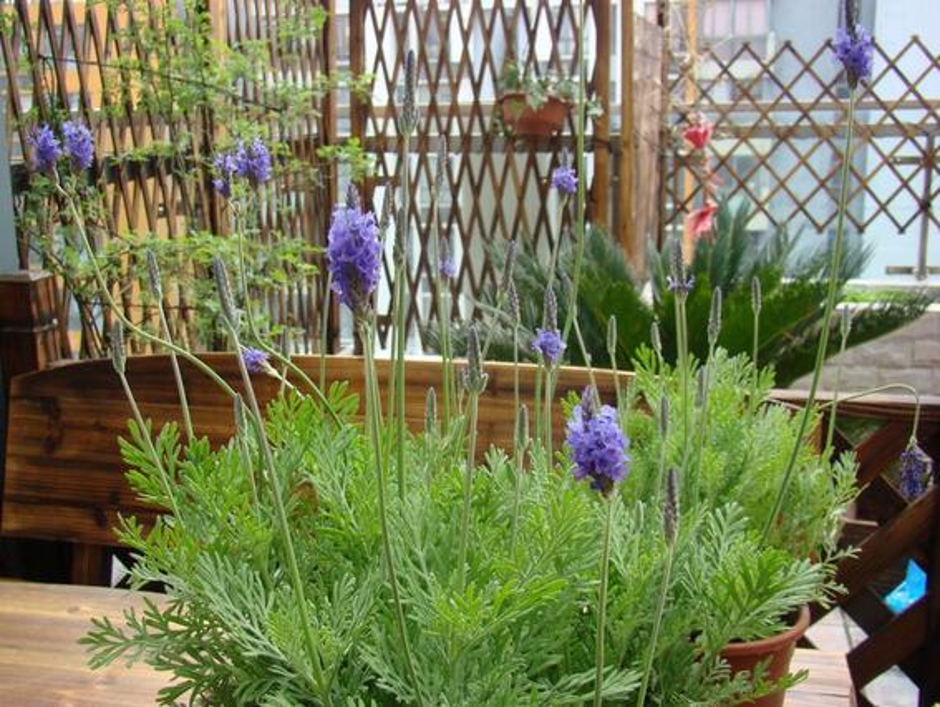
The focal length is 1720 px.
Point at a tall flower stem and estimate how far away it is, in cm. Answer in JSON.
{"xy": [826, 316], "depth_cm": 126.5}
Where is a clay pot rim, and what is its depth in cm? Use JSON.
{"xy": [770, 641], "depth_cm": 131.8}
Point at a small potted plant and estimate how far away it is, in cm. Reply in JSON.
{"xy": [534, 102], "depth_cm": 384.3}
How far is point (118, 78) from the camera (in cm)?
271.7
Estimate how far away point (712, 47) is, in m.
4.919
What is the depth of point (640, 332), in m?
2.919
